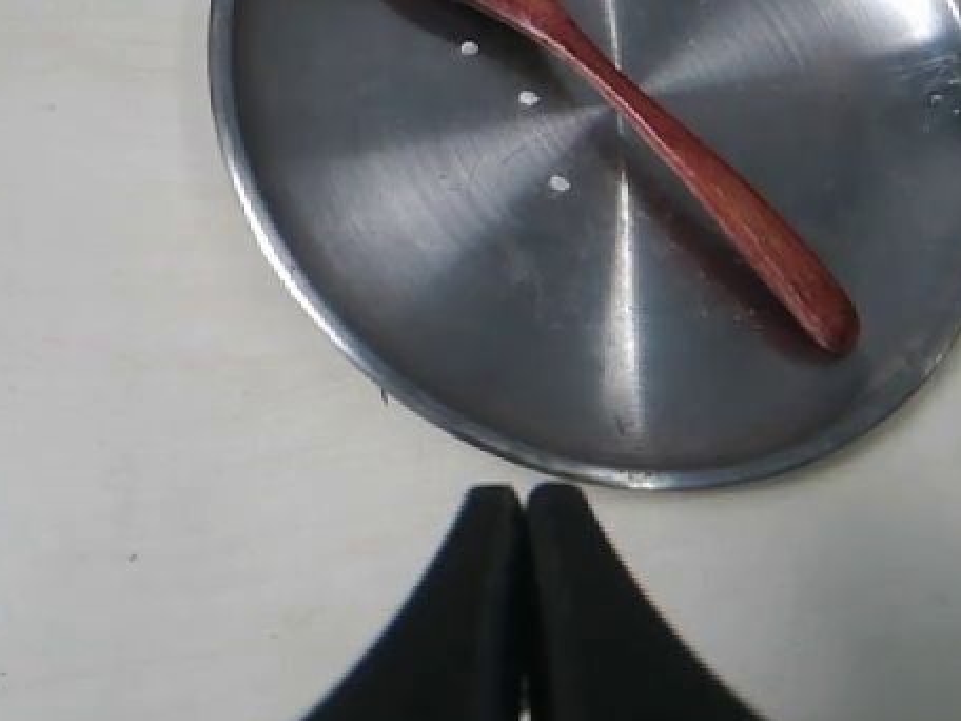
Prompt: How much farther forward along the tool axis is the flat steel plate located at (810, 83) than the fingertips (inches)?
Response: 7.0

Prompt: side-to-side offset of the dark wooden spoon from fingertips
Answer in inches.
Response: 0.6 to the right

Prompt: what correction lines the end effector up with the flat steel plate? horizontal and vertical
Answer in inches.
Response: 3.1 to the right, 1.0 up

